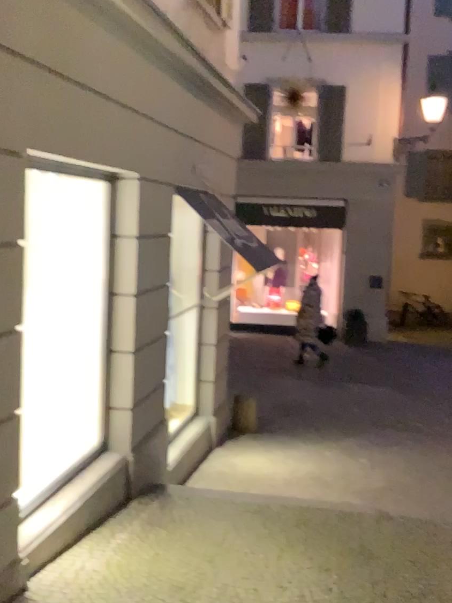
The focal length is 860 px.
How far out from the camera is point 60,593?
409cm

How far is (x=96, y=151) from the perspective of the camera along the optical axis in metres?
4.70

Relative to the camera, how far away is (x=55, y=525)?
471cm

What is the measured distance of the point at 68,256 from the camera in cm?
464

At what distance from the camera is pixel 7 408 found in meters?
3.81

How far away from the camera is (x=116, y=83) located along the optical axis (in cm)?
491

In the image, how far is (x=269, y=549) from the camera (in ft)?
16.4
